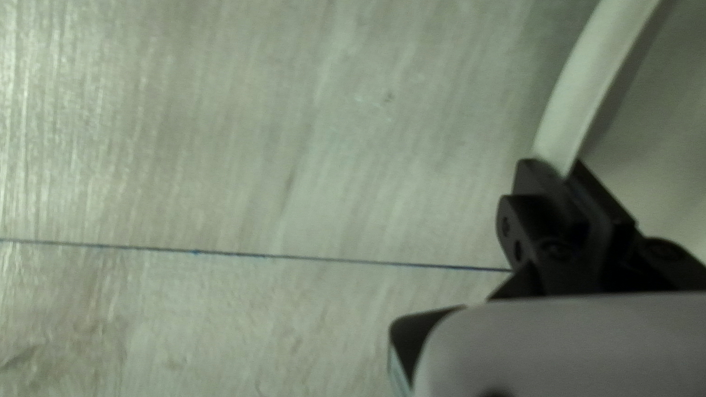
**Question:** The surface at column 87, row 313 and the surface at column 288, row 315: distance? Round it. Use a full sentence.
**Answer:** The Euclidean distance from the surface at column 87, row 313 to the surface at column 288, row 315 measures 10 cm.

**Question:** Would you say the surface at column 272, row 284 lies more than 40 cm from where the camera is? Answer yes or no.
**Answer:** No.

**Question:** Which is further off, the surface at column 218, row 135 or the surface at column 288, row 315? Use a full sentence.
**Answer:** Checking the surface at column 218, row 135 against the surface at column 288, row 315, the farther from the camera turns out to be the surface at column 288, row 315.

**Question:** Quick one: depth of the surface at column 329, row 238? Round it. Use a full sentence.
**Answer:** Seen from the camera, the surface at column 329, row 238 lies at a depth of 26 cm.

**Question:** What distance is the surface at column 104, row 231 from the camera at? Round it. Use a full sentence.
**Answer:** The surface at column 104, row 231 is at a depth of 21 cm.

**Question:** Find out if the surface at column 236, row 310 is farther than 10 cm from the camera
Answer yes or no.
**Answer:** Yes.

